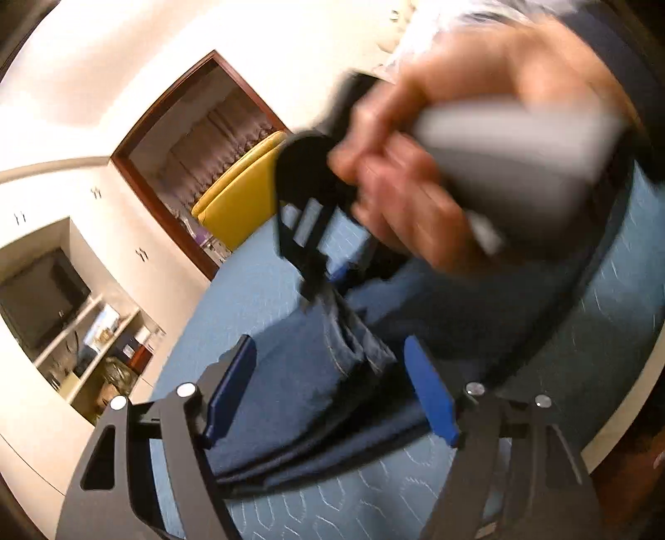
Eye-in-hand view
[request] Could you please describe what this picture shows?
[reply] In a tilted view of a room with white cabinets, a person's hand holds a dark gripping tool that pinches dark blue denim fabric on a blue patterned surface, with two gripper fingers in the foreground.
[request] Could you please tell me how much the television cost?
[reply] Sorry, the photo can't show that.
[request] Where along the depth axis is the yellow armchair at 237,195, counting from the camera, in centimetres? Answer in JSON.
[reply] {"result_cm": 152}
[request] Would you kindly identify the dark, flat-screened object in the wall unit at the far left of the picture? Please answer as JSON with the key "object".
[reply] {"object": "television"}
